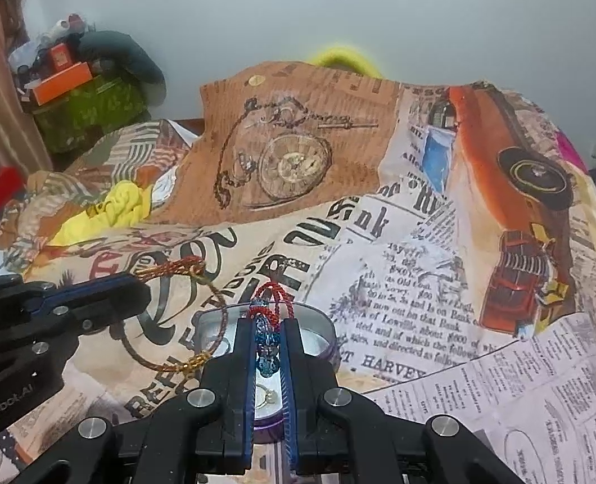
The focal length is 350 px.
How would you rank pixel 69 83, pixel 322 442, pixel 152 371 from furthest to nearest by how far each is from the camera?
pixel 69 83 > pixel 152 371 > pixel 322 442

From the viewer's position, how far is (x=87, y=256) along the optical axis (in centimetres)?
35.9

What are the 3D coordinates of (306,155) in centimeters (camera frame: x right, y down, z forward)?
(1.5, -14.6, 57.6)

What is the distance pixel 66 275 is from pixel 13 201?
29.27 inches

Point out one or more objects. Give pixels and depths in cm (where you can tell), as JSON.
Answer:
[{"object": "gold ring", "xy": [270, 396]}, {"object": "tin", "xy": [316, 322], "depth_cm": 24.6}]

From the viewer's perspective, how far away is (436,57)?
1.14 meters

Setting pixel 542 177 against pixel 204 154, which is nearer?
pixel 542 177

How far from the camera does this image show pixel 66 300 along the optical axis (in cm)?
12.7

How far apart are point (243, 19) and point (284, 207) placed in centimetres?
115.4

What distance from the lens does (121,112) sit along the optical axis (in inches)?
58.00

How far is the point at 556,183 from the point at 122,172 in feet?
3.50

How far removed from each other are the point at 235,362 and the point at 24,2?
242.0 centimetres

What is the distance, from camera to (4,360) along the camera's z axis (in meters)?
0.08

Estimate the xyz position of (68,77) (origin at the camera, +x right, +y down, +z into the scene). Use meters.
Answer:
(-0.975, -0.729, 1.141)

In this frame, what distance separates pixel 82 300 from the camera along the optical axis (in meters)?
0.13

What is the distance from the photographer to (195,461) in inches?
2.50

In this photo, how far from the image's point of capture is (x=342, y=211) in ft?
1.27
